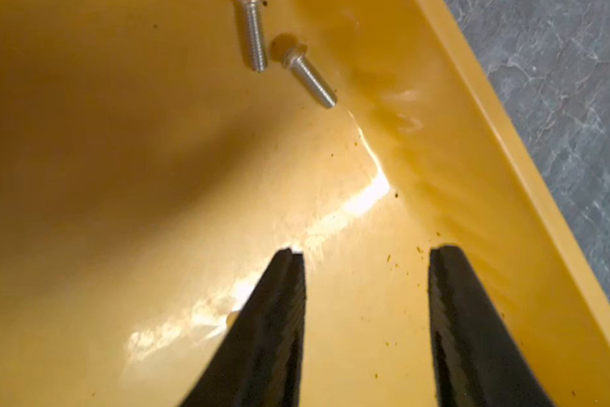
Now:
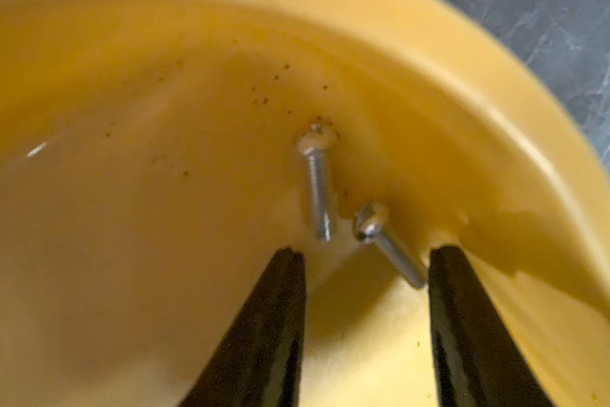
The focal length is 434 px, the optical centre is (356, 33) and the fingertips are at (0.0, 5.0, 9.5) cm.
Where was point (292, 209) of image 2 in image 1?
[234, 53]
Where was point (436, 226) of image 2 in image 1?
[341, 60]
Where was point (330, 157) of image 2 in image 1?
[263, 11]
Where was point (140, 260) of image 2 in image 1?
[122, 92]
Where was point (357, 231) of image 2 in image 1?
[285, 66]
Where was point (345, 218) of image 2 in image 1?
[275, 60]
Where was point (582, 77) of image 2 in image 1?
out of view
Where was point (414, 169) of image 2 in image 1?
[321, 21]
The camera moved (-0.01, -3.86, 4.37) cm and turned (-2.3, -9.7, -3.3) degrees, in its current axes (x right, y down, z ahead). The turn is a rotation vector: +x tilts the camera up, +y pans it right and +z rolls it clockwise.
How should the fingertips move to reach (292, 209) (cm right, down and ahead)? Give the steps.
In image 1: (234, 53)
Lens distortion: small
Corrected for the turn = (234, 53) rotated by (2.3, 9.7, 3.3) degrees = (310, 30)
Disparity in y = 30 - 209 = -179 px
Pixels from centre = 30 - 33 = -3 px
Depth = (focal length * move down - pixels from centre * move ahead) / disparity = (434 * (-3.86) - (-3) * 4.37) / (-179) = (-1675.24 - (-13.11)) / (-179) = -1662.13 / (-179) = 9.3 cm
Right of the camera ~ -1.4 cm
Down from the camera ~ 3.5 cm
Offset = (right, down, depth) - fingertips = (-1.4, 3.5, 9.3) - (0.0, 5.0, 9.5) = (-1.4, -1.5, -0.2) cm
Would the fingertips close on that exact spot? maybe
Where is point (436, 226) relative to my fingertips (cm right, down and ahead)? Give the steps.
In image 1: (341, 60)
Lens distortion: small
Corrected for the turn = (341, 60) rotated by (2.3, 9.7, 3.3) degrees = (414, 44)
Disparity in y = 44 - 226 = -182 px
Pixels from centre = 44 - 33 = 11 px
Depth = (focal length * move down - pixels from centre * move ahead) / disparity = (434 * (-3.86) - 11 * 4.37) / (-182) = (-1675.24 - 48.07) / (-182) = -1723.31 / (-182) = 9.5 cm
Right of the camera ~ 1.7 cm
Down from the camera ~ 4.0 cm
Offset = (right, down, depth) - fingertips = (1.7, 4.0, 9.5) - (0.0, 5.0, 9.5) = (1.7, -1.0, 0.0) cm
Would the fingertips close on that exact spot? yes
